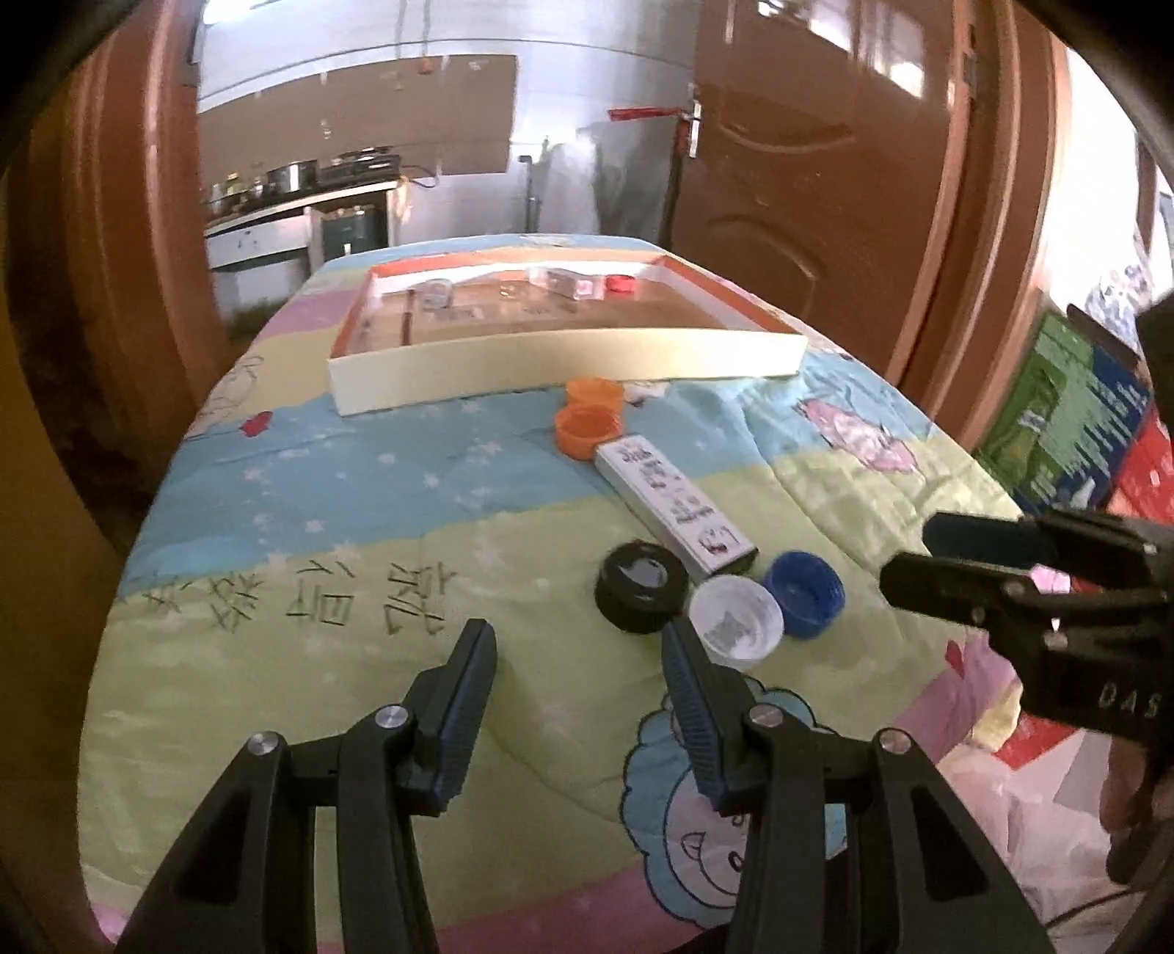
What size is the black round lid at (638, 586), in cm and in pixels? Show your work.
Physical size: about 2.8 cm
Edges: (598, 576), (685, 598)
Size in pixels = sqrt((685 - 598)^2 + (598 - 576)^2) = 90 px
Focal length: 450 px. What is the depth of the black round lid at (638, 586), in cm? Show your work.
Depth = focal length * physical size / size in pixels = 450 * 2.8 / 90 = 14.0 cm
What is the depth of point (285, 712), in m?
0.101
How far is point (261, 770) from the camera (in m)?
0.054
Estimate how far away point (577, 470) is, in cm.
19.2
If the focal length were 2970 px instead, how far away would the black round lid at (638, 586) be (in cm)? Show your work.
Depth = focal length * physical size / size in pixels = 2970 * 2.8 / 90 = 92.4 cm
